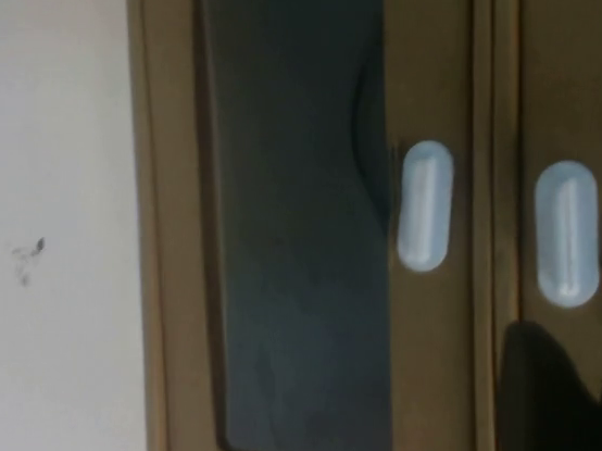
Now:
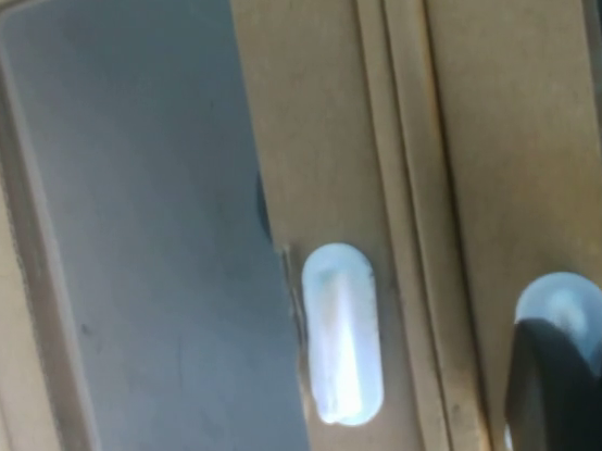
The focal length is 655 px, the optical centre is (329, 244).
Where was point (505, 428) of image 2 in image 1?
[524, 272]
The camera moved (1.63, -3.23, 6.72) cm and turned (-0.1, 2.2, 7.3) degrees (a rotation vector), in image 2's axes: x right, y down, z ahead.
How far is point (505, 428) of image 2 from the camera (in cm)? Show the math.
Same point in image 1: (524, 272)
Lens distortion: small
Without the rotation = (524, 272) rotated by (0.1, -2.2, -7.3) degrees = (499, 247)
Disparity in y = 247 - 428 = -181 px
Pixels from centre = 247 - 244 = 3 px
Depth = (focal length · move down - pixels from centre · move ahead) / disparity = (655 · (-3.23) - 3 · 6.72) / (-181) = (-2115.65 - 20.16) / (-181) = -2135.81 / (-181) = 11.8 cm
